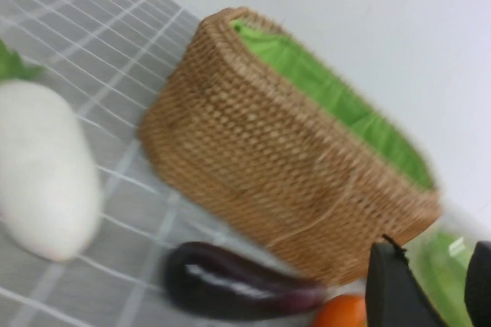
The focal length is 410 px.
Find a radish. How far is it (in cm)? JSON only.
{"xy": [36, 168], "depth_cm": 22.6}
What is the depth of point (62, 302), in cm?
22.9
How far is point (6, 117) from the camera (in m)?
0.241
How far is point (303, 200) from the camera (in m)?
0.335
